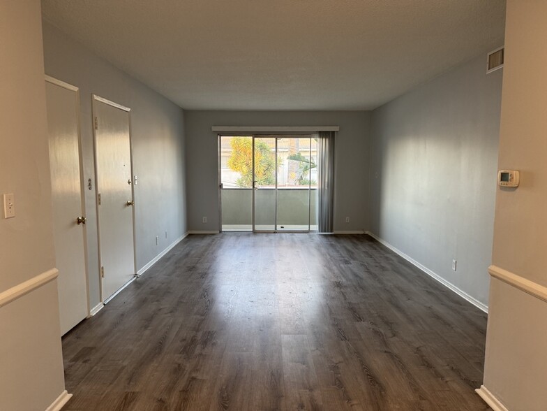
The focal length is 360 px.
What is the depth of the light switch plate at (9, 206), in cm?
171.6
